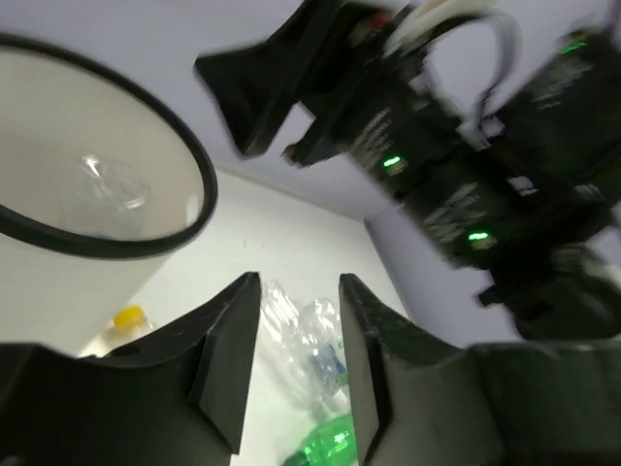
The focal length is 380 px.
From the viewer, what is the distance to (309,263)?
0.778m

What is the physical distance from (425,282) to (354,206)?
279 mm

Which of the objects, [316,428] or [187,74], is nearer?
[316,428]

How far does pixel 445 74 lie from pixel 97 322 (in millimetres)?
789

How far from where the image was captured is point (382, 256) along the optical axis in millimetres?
1035

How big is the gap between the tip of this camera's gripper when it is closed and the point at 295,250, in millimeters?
627

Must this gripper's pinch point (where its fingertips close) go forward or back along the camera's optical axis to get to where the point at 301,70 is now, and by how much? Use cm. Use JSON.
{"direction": "forward", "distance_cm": 2.7}

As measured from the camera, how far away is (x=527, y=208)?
18.4 cm

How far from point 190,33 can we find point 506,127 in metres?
0.576

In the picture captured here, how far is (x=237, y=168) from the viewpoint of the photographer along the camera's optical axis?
32.53 inches

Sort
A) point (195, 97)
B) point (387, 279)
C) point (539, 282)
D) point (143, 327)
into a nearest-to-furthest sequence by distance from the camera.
point (539, 282) < point (143, 327) < point (195, 97) < point (387, 279)

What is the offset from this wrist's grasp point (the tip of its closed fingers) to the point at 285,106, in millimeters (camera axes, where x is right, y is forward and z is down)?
(-8, 43, -83)

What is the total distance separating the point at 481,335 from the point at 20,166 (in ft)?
2.843

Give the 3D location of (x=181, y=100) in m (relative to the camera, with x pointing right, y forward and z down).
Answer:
(-0.236, 0.677, -0.248)

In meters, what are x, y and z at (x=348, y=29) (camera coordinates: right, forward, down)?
(0.016, 0.173, -0.096)

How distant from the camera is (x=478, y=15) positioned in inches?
7.80

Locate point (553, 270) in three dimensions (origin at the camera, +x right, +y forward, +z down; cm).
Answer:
(11.8, 18.5, 1.6)

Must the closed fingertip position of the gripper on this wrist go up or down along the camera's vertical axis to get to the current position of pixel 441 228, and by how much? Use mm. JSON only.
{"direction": "up", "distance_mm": 21}

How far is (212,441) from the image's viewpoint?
8.2cm

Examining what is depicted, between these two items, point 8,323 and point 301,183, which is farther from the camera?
point 301,183

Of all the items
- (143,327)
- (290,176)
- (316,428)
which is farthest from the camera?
(290,176)

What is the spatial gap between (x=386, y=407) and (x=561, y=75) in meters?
0.170

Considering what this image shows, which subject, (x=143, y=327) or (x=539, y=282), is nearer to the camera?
(x=539, y=282)

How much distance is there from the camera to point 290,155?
8.60 inches

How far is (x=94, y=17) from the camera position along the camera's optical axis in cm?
54.1

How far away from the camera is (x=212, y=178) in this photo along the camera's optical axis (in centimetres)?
32.0
